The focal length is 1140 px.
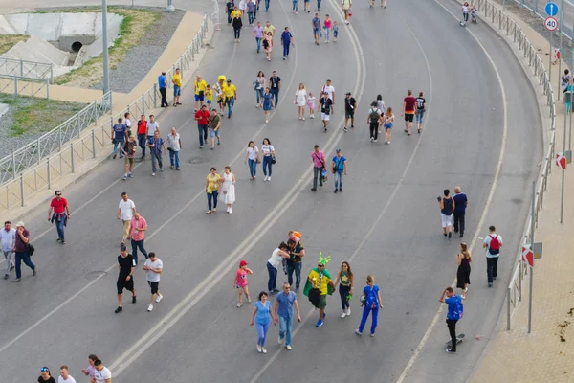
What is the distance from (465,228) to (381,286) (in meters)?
4.37

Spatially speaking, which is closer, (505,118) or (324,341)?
(324,341)

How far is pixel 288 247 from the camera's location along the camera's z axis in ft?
81.9

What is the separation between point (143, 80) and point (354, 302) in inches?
800

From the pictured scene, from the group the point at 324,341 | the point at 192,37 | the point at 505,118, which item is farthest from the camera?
the point at 192,37

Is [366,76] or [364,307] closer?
[364,307]

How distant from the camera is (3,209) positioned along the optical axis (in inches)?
1182

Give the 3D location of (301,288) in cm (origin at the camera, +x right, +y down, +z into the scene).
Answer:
(33, 218, 2550)

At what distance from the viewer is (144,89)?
41375 millimetres

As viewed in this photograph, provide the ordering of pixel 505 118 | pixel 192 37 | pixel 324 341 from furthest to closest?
pixel 192 37
pixel 505 118
pixel 324 341

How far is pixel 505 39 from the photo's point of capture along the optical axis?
47.8m

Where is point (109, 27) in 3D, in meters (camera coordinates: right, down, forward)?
(-8.27, -7.65, 53.00)

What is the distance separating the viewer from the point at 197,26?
50.2 m

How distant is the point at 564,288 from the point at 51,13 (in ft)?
118

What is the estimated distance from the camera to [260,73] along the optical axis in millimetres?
37594

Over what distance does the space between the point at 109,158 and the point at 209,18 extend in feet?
60.7

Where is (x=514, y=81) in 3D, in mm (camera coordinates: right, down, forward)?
(8472, -4084, 42406)

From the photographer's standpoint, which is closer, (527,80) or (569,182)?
(569,182)

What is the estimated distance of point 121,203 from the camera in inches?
1095

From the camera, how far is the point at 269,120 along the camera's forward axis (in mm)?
37312

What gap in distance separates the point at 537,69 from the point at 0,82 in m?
20.2

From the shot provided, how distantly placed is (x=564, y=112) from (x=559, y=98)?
3.00m

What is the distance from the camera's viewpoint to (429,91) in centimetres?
4078
